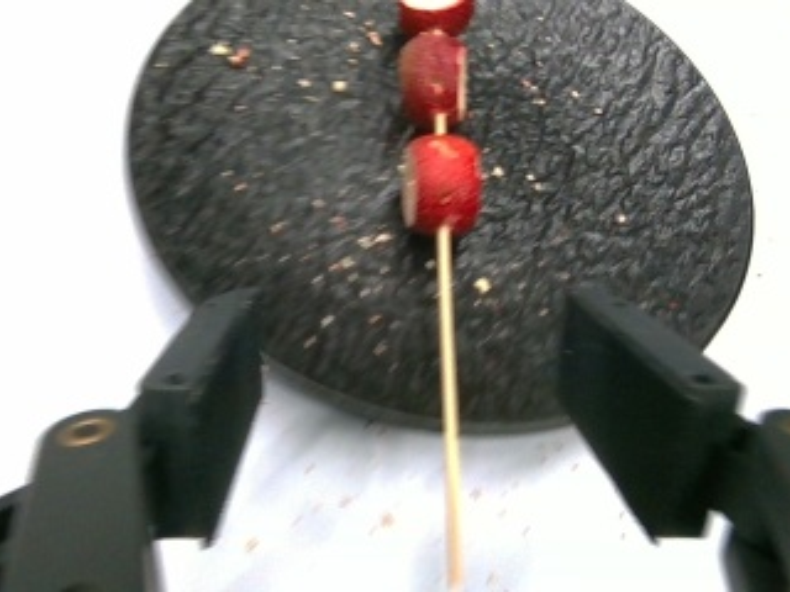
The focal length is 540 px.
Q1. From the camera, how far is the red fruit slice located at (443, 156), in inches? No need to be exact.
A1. 6 in.

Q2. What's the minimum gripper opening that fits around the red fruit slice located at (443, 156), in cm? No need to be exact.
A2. 2 cm.

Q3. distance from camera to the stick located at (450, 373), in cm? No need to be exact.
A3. 14 cm.

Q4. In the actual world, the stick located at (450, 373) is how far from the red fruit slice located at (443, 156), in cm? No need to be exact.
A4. 6 cm.

